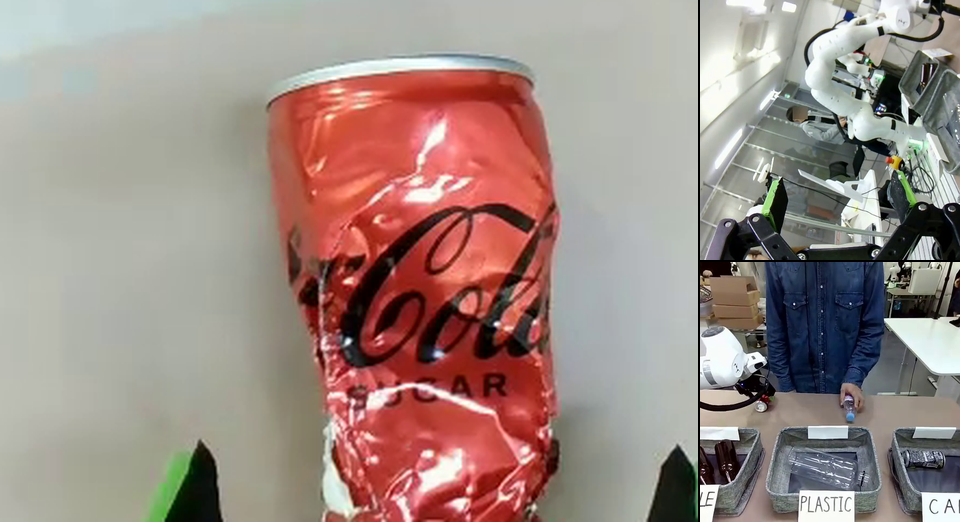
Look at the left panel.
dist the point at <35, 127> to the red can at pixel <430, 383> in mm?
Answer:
Roughly 109mm.
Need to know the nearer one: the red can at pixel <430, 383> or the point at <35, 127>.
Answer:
The red can at pixel <430, 383>.
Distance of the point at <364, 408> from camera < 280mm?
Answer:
Yes.
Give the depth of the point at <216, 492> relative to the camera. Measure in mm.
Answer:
Roughly 140mm.
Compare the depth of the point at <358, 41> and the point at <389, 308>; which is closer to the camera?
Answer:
The point at <389, 308>.
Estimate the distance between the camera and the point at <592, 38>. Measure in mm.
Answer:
Roughly 175mm.
